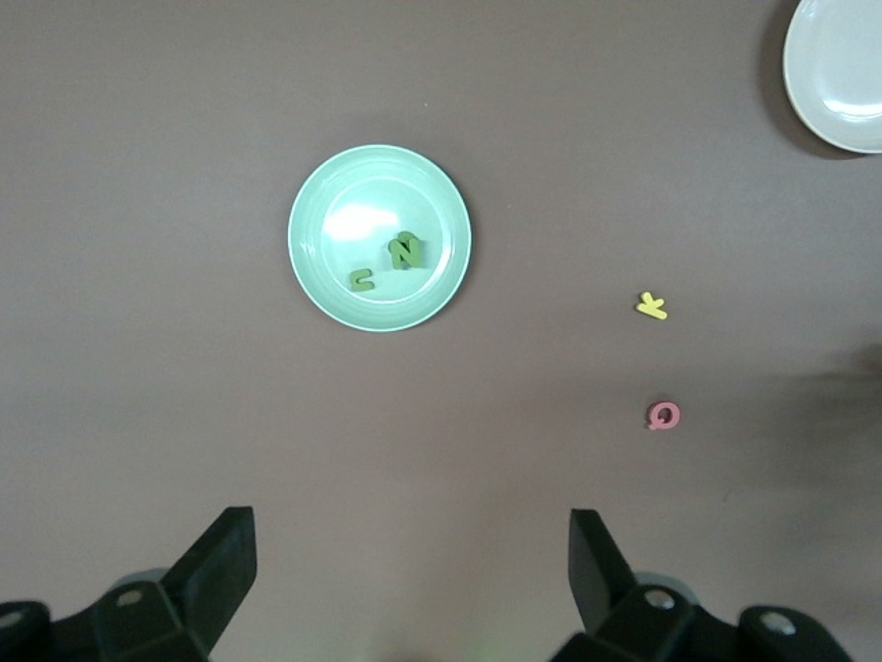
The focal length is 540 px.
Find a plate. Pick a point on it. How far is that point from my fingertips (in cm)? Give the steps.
Where the fingertips would meet: pixel (411, 538), depth ≈ 16.4 cm
Plate: pixel (378, 228), depth ≈ 59.4 cm
Ahead = object depth - fingertip depth = 59.4 - 16.4 = 43.0 cm
Right of the fingertips ≈ -6.4 cm
Down from the fingertips ≈ -18.3 cm
Distance = sqrt(ahead^2 + right^2 + down^2) = sqrt(43.0^2 + (-6.4)^2 + (-18.3)^2) = 47.2 cm
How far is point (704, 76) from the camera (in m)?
0.56
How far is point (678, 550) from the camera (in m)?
0.65
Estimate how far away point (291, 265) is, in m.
0.61
